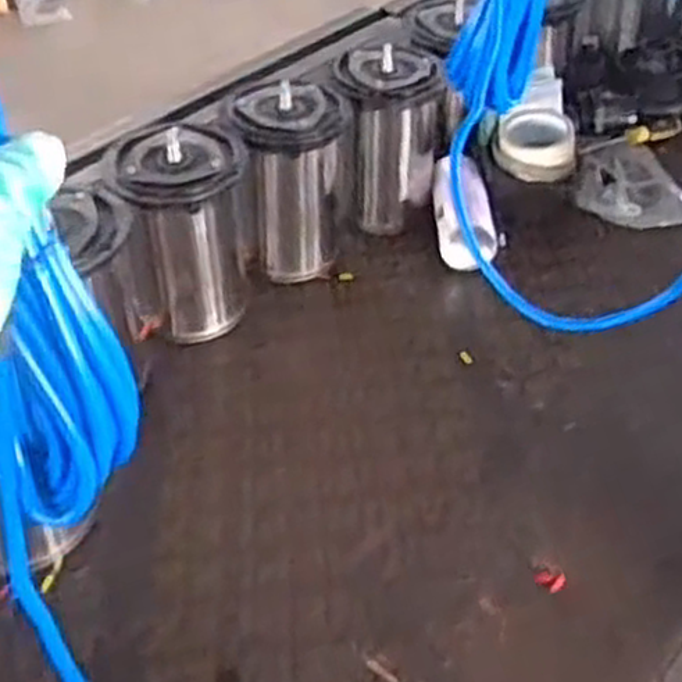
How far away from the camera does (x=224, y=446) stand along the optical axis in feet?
3.549

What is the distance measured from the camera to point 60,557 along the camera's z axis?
0.958 m

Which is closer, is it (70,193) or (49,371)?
(49,371)

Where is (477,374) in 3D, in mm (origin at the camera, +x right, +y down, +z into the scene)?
(144, 33, 1112)

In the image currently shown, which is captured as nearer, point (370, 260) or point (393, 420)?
point (393, 420)

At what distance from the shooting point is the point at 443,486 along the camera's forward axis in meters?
0.994

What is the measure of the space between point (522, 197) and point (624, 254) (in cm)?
14.4

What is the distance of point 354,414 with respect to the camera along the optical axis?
1085 millimetres

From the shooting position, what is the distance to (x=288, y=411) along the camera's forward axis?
110.9 centimetres

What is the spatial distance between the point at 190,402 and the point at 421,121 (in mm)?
431

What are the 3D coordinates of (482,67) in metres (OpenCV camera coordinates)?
(0.121, -0.234, 0.873)

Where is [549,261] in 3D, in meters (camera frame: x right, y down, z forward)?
(0.254, -0.096, 1.266)

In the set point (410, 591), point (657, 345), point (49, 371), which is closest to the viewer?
point (49, 371)

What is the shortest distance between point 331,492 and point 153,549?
16.5 cm

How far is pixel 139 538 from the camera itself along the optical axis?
1012 millimetres

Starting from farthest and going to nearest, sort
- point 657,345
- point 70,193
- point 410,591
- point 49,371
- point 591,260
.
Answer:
point 591,260 → point 657,345 → point 70,193 → point 410,591 → point 49,371

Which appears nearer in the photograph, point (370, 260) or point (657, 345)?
point (657, 345)

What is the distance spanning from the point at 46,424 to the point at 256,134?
694 millimetres

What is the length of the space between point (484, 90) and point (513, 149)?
0.423 meters

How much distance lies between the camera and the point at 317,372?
1173 mm

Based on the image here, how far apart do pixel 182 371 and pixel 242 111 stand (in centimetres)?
29.3

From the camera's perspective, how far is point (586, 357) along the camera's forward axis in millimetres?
1138

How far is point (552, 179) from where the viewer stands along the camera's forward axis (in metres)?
1.263
